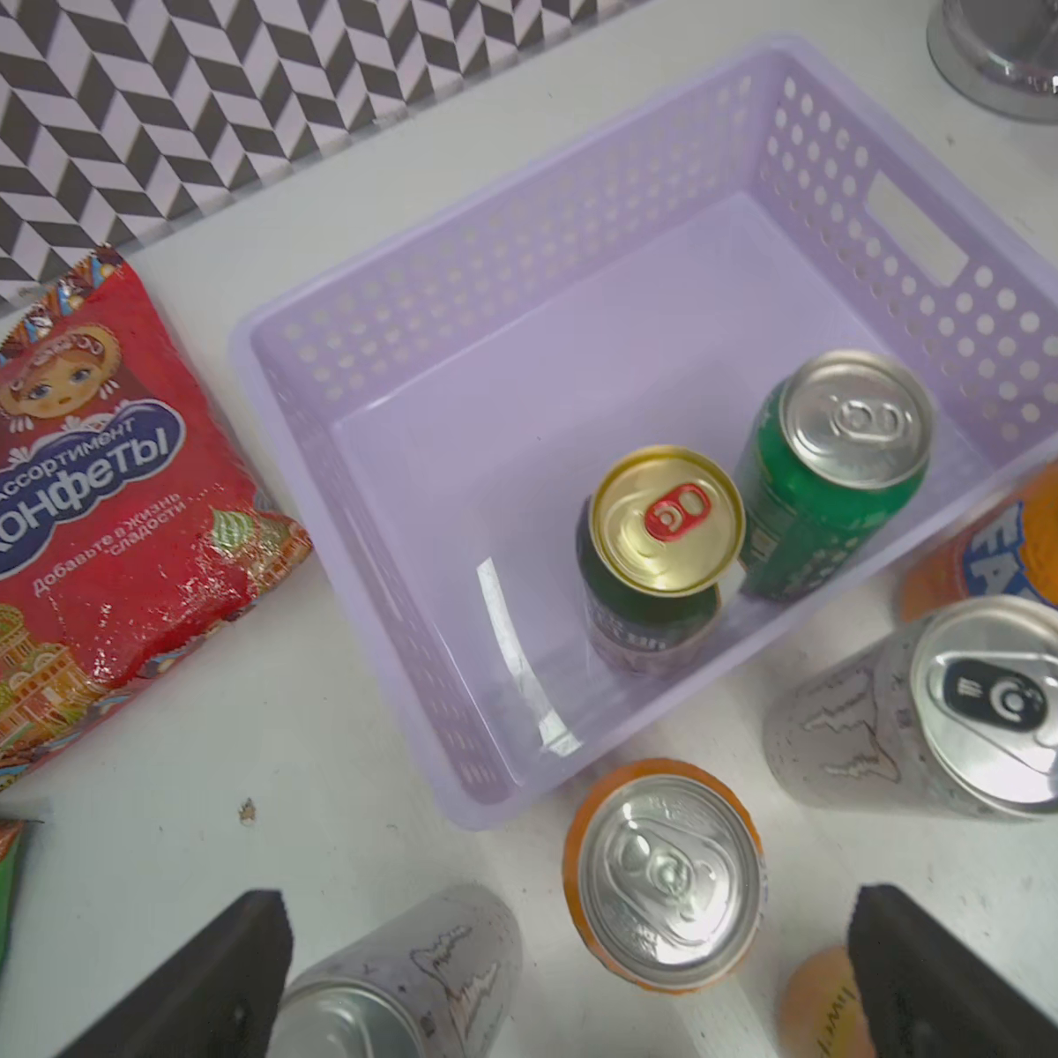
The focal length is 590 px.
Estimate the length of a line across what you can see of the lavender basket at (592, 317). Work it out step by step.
Physical size: about 35.2 cm
Edge pixels: (339, 594), (957, 181)
Apparent size = sqrt((957 - 339)^2 + (594 - 181)^2) = 743 px
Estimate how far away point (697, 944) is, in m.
0.17
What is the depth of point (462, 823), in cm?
21.7
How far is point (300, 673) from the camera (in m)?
0.32
